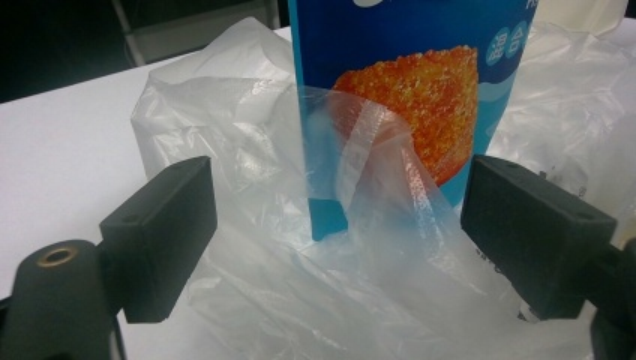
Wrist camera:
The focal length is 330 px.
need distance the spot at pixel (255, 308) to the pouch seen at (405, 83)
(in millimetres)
About 128 millimetres.
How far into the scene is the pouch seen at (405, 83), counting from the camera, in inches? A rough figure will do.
Roughly 5 inches.
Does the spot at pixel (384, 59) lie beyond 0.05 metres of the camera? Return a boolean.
True
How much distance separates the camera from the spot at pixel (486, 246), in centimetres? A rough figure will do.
9 centimetres or so.
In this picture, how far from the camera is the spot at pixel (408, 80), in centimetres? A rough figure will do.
That's 14 centimetres.
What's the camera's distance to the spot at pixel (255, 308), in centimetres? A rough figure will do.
Its depth is about 16 centimetres.
